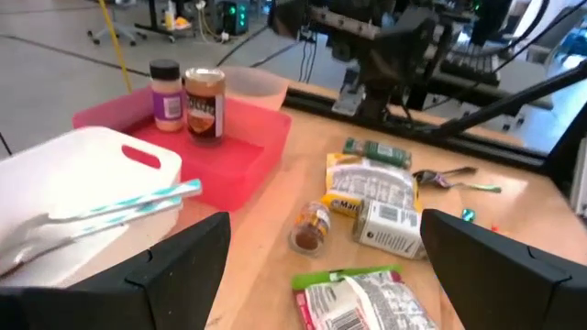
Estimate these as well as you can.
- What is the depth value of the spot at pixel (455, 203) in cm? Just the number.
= 45
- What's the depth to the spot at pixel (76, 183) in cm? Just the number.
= 34
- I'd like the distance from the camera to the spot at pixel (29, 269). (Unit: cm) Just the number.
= 27
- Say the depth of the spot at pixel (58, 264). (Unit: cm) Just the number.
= 28
